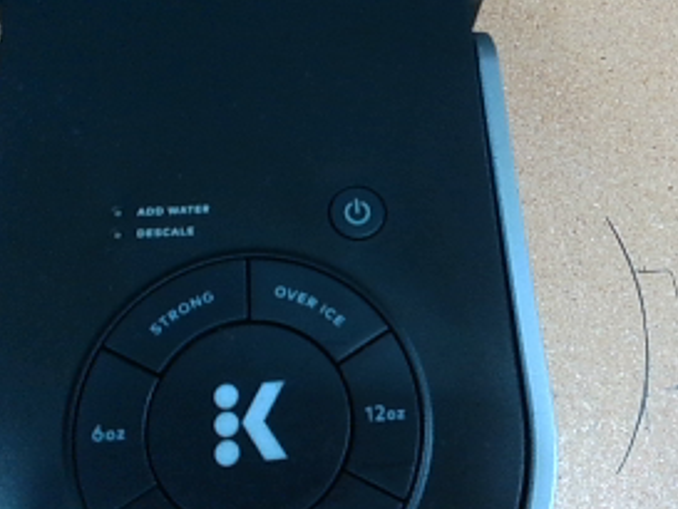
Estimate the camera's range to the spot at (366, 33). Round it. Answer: 18 centimeters
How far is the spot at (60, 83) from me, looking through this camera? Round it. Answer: 17 centimeters
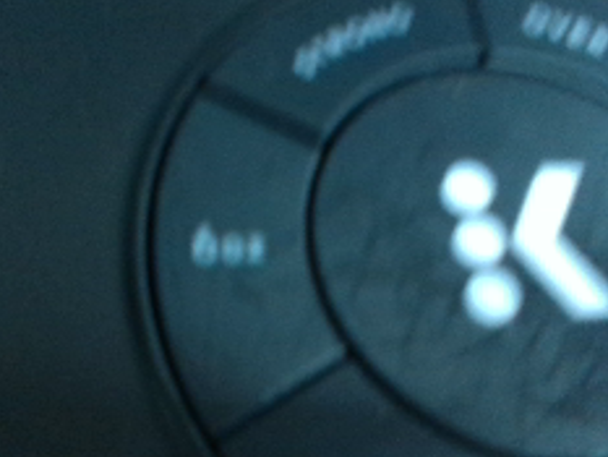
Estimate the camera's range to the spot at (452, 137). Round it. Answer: 8 centimeters
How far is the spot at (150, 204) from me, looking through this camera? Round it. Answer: 7 centimeters
